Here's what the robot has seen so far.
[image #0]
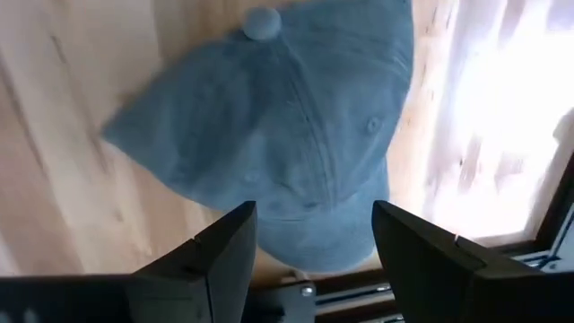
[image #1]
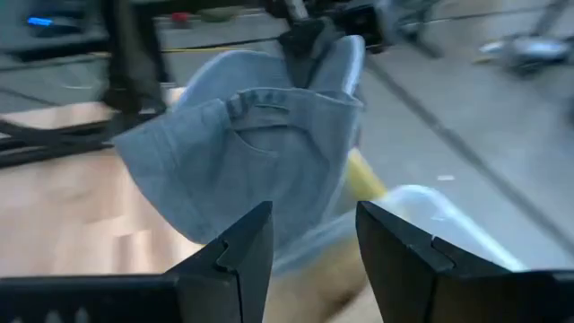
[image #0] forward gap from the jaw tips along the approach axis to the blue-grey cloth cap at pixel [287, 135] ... 7.9 centimeters.
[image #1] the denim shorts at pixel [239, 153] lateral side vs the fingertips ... Left.
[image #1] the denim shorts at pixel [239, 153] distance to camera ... 25.9 centimeters.
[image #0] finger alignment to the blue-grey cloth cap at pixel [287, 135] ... Left by 1.4 centimeters; up by 0.8 centimeters.
